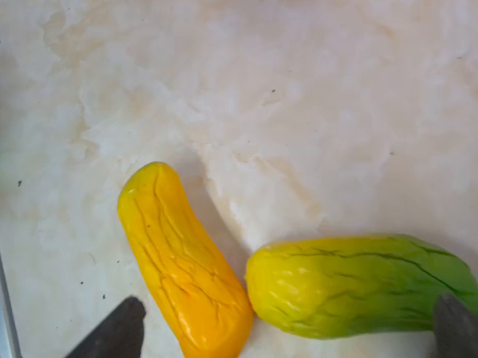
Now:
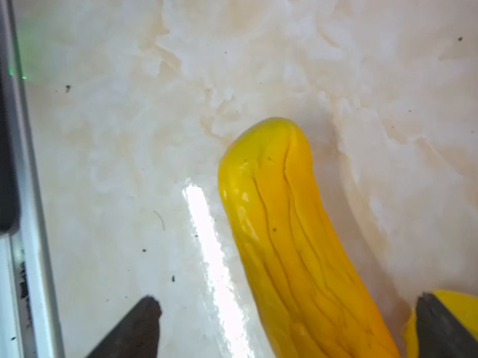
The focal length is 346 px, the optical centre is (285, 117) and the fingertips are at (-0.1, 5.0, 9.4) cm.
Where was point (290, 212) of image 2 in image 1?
[160, 214]
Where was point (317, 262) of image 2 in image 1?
[179, 241]
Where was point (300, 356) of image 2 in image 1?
[168, 297]
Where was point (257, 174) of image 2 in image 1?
[136, 196]
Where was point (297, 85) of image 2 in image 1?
[178, 142]
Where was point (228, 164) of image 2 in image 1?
[121, 197]
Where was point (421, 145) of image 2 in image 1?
[257, 161]
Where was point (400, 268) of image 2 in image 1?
[252, 242]
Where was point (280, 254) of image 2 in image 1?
[153, 239]
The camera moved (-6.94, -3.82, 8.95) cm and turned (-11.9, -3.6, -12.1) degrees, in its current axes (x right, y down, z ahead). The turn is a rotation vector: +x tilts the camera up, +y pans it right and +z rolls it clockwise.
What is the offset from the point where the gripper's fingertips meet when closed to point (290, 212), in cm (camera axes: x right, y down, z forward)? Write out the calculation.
Match in image 1: (160, 214)
Lens distortion: small
With the camera's turn undone = (160, 214) rotated by (11.9, 3.6, 12.1) degrees = (178, 115)
Disparity in x = 178 - 290 = -112 px
Pixels from centre = 178 - 285 = -107 px
Depth = (focal length * move right - pixels from centre * move ahead) / disparity = (346 * (-6.94) - (-107) * 8.95) / (-112) = (-2401.24 - (-957.65)) / (-112) = -1443.59 / (-112) = 12.9 cm
Right of the camera ≈ 0.2 cm
Down from the camera ≈ 3.3 cm
Offset = (right, down, depth) - fingertips = (0.2, 3.3, 12.9) - (-0.1, 5.0, 9.4) = (0.3, -1.7, 3.5) cm
Between the fingers? no
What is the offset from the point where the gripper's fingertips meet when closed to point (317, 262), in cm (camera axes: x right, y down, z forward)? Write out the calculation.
Match in image 1: (179, 241)
Lens distortion: small
With the camera's turn undone = (179, 241) rotated by (11.9, 3.6, 12.1) degrees = (192, 143)
Disparity in x = 192 - 317 = -125 px
Pixels from centre = 192 - 285 = -93 px
Depth = (focal length * move right - pixels from centre * move ahead) / disparity = (346 * (-6.94) - (-93) * 8.95) / (-125) = (-2401.24 - (-832.35)) / (-125) = -1568.89 / (-125) = 12.6 cm
Right of the camera ≈ 1.2 cm
Down from the camera ≈ 4.9 cm
Offset = (right, down, depth) - fingertips = (1.2, 4.9, 12.6) - (-0.1, 5.0, 9.4) = (1.3, -0.1, 3.2) cm
Between the fingers? no
